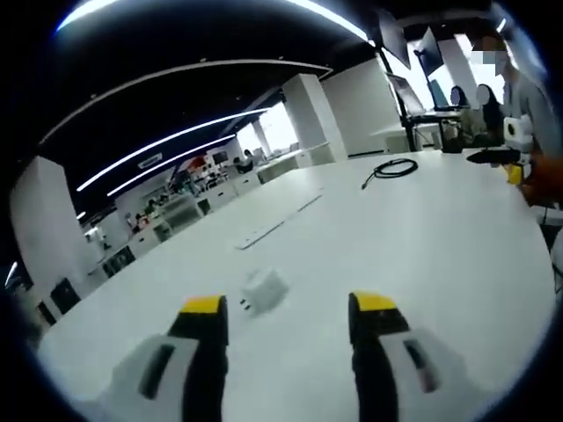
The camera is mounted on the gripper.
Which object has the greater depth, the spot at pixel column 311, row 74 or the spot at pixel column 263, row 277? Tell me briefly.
I'd go with the spot at pixel column 311, row 74.
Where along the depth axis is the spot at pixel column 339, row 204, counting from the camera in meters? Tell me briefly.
0.45 m, roughly.
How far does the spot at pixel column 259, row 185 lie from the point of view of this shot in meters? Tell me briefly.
Looks like 2.68 m.
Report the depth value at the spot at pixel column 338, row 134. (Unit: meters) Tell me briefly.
The depth is 4.45 m.
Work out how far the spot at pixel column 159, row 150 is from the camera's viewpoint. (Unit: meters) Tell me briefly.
It's 4.62 m away.
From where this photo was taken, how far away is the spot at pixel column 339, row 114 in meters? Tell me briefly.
The depth is 4.83 m.
